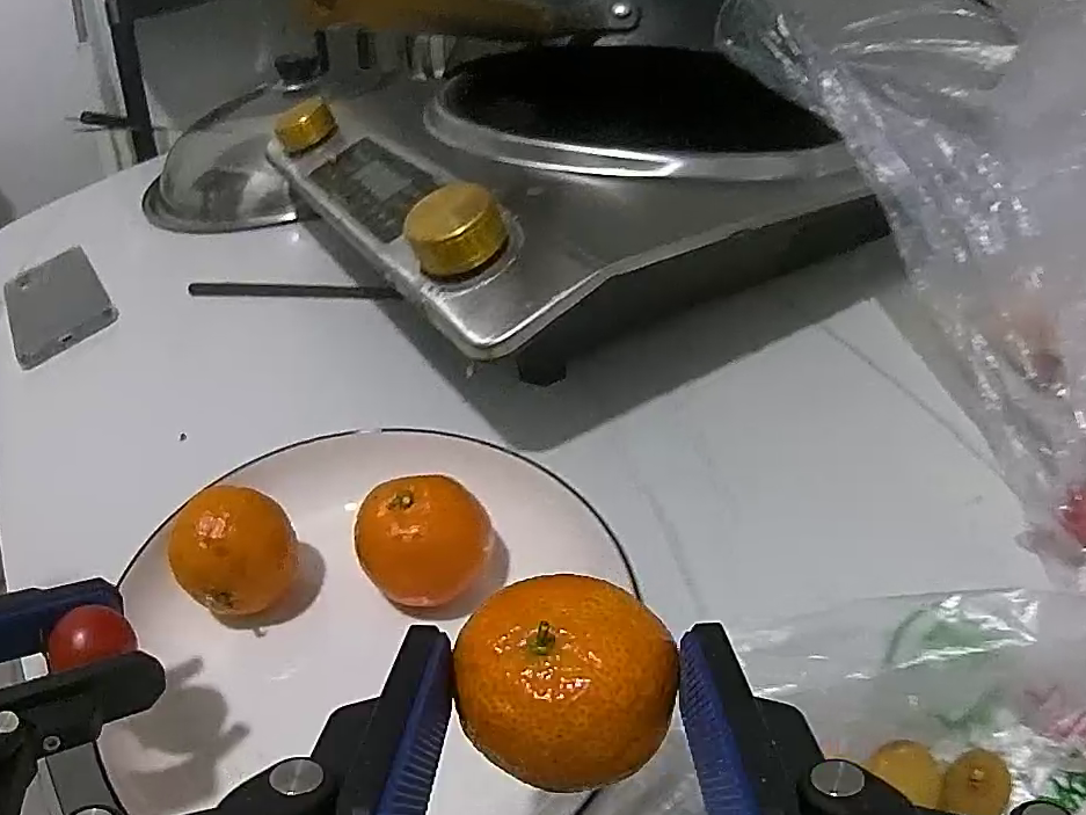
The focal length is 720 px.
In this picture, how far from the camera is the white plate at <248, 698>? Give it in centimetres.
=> 20.7 cm.
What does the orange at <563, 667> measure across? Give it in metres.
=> 0.036 m.
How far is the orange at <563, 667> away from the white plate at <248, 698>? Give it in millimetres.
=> 151 mm.
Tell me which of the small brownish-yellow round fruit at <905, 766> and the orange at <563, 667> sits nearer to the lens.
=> The orange.
